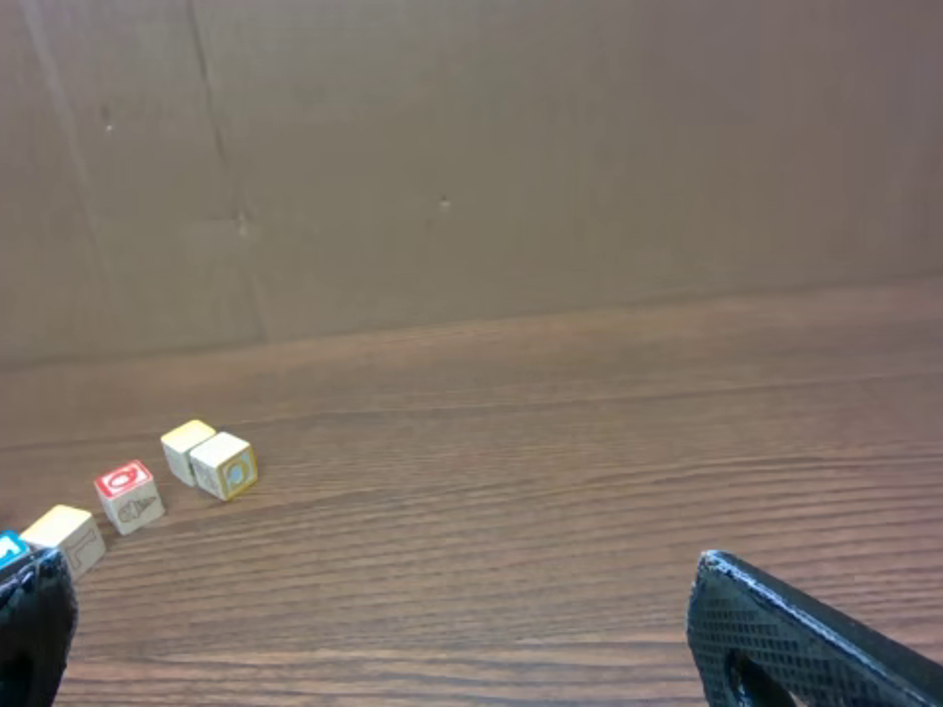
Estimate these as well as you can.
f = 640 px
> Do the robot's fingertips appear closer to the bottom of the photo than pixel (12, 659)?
no
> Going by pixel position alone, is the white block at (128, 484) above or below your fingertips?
above
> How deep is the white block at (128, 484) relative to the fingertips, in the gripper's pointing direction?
about 25.8 centimetres
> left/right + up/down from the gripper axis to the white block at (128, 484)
left 15.9 centimetres / down 17.2 centimetres
